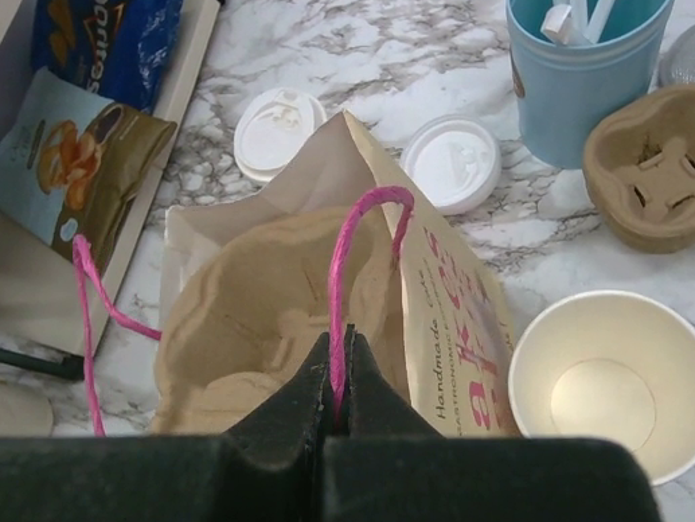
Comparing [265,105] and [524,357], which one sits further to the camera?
[265,105]

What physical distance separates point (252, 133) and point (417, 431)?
1.352 feet

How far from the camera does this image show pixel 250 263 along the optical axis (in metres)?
0.245

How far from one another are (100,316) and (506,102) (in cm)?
48.4

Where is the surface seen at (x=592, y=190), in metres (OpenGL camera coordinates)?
(0.184, 0.053, -0.391)

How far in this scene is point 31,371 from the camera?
0.617m

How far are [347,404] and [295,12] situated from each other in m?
0.662

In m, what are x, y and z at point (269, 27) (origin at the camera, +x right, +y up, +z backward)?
(-0.097, 0.292, -0.672)

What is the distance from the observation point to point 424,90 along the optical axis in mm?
558

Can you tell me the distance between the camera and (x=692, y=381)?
238 mm

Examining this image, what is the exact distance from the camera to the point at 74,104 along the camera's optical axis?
25.13 inches

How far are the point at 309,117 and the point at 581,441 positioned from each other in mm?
428

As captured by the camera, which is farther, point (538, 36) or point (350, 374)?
point (538, 36)

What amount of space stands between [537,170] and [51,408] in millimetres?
570

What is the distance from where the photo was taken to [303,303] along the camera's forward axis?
25.7 cm

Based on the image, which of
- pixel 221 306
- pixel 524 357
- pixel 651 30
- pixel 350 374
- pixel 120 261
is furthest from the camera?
pixel 120 261

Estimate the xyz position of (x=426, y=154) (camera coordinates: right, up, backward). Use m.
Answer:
(0.076, 0.102, -0.505)

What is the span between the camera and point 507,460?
0.106 ft

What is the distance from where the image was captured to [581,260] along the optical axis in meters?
0.442

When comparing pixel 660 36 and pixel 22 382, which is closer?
pixel 660 36

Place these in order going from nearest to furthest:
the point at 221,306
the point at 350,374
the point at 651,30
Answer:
the point at 350,374
the point at 221,306
the point at 651,30

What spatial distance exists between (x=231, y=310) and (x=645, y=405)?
0.820ft

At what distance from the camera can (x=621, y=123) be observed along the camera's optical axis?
1.262 ft
